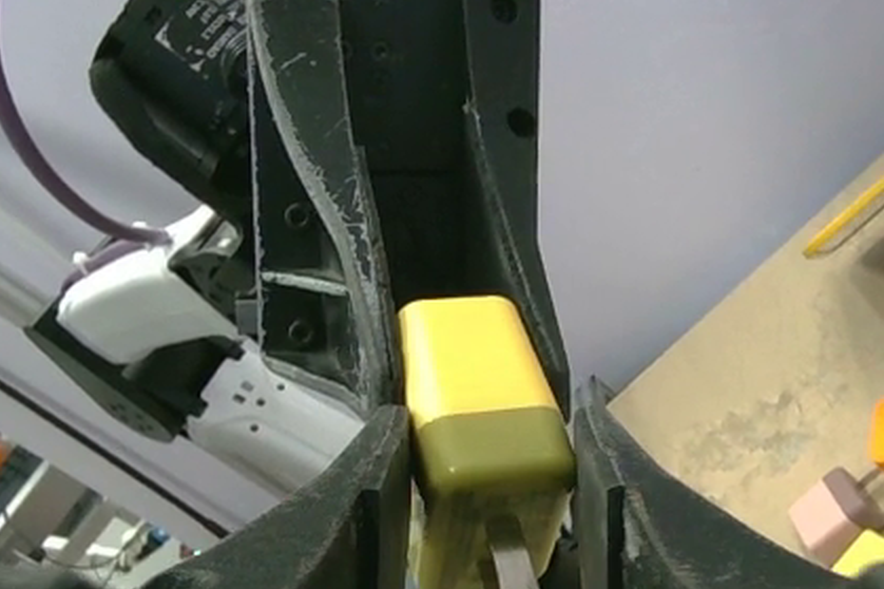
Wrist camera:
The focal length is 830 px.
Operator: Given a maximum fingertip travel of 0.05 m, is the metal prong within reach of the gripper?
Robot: yes
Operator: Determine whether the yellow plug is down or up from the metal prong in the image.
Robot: up
